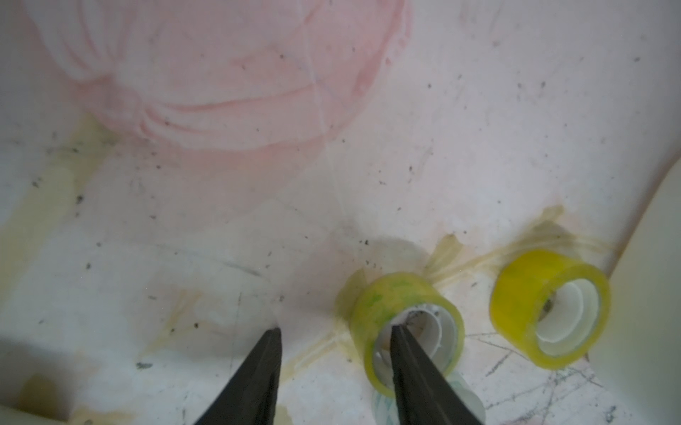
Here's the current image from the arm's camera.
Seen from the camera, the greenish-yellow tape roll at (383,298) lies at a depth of 9.3cm.
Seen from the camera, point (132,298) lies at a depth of 8.3cm.
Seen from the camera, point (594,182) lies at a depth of 11.6cm.
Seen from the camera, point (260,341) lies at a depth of 8.3cm.
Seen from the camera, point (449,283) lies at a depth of 11.0cm.
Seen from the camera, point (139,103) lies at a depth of 7.3cm.
